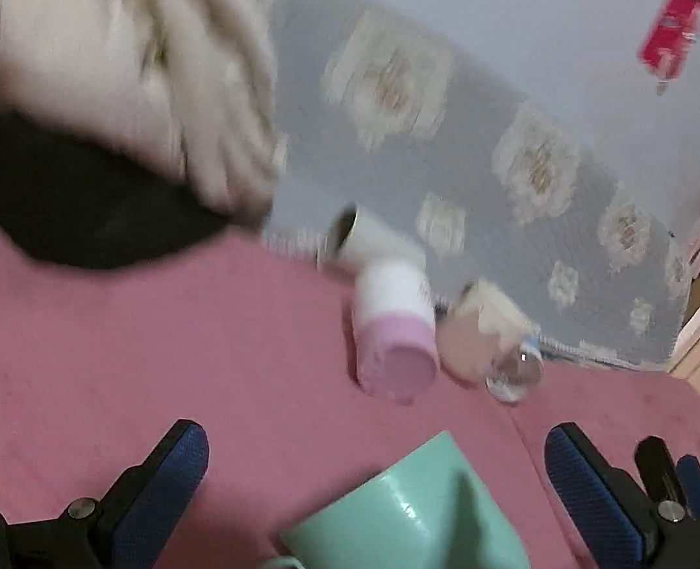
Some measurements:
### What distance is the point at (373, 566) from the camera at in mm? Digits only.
113

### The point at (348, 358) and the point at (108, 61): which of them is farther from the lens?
point at (348, 358)

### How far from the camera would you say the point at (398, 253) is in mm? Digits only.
448

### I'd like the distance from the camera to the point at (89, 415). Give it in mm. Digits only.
160

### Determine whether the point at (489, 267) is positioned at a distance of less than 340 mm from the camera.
Nope.

